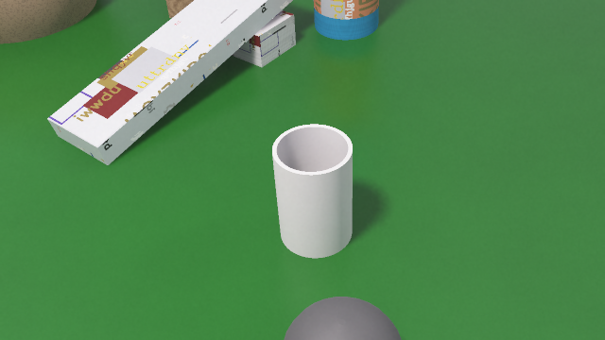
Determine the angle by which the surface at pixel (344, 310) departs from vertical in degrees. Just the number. 75
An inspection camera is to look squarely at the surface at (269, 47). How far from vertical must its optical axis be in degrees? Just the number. 90
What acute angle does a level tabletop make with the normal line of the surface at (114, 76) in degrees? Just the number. 80
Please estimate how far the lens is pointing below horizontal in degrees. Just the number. 41
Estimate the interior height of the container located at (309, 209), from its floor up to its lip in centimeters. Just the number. 4.4
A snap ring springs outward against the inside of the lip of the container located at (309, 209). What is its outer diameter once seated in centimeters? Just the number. 2.9
